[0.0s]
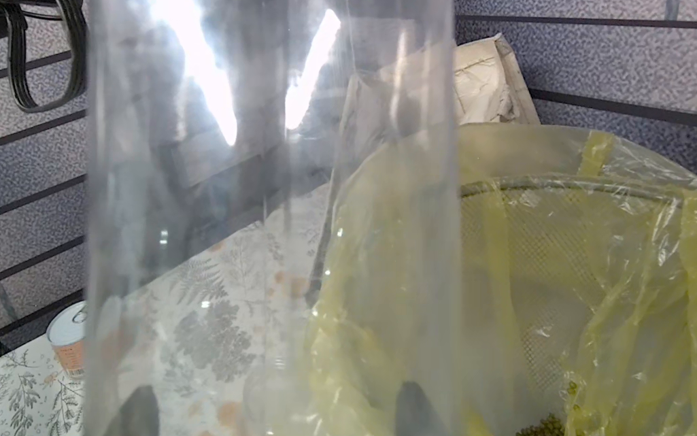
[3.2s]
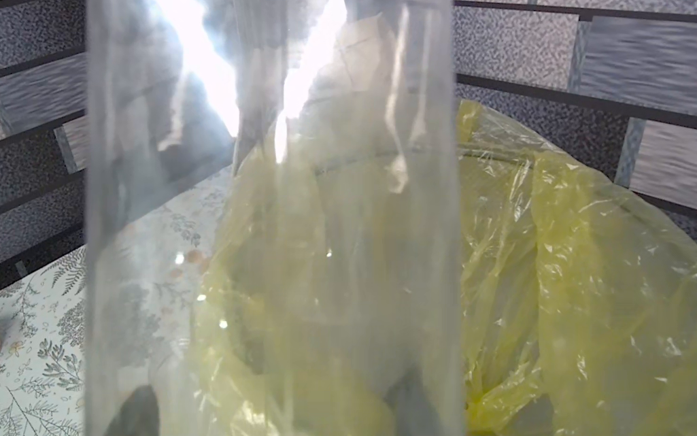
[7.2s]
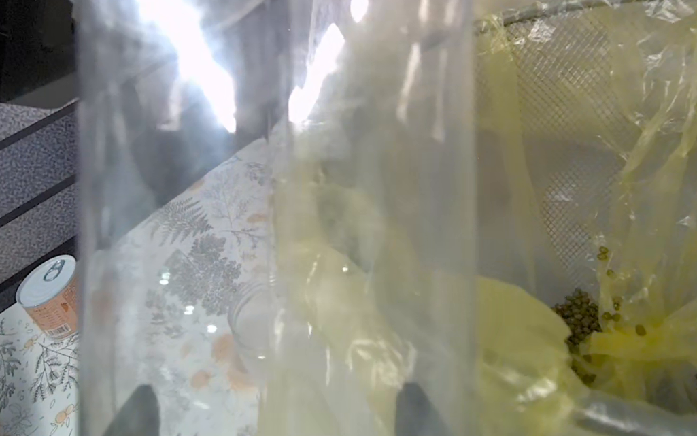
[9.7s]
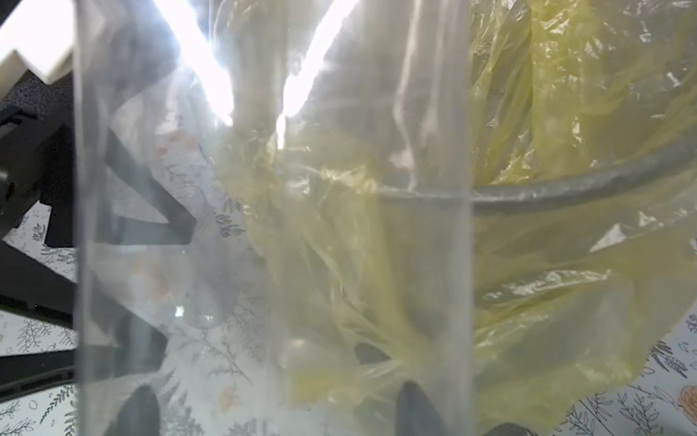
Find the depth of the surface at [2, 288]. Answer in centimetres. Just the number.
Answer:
13.4
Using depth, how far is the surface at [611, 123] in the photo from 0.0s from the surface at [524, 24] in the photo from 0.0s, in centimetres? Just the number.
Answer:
15.9
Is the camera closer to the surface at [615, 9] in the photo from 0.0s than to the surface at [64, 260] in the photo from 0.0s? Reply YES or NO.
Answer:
YES
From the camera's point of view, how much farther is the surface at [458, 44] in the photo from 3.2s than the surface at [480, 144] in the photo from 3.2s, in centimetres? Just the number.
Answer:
28.0
